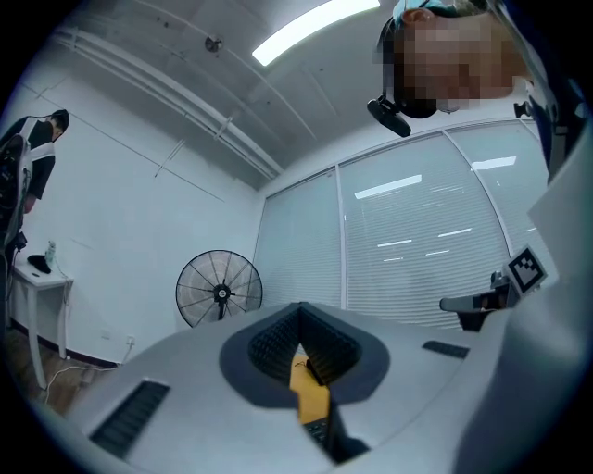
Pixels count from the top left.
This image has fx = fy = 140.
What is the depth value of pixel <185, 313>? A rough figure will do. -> about 0.85 metres
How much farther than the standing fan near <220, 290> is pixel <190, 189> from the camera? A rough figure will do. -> about 0.19 metres
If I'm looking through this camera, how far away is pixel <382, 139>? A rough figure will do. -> about 1.01 metres
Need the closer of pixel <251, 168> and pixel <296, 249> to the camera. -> pixel <296, 249>
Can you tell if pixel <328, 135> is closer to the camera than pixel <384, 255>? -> no
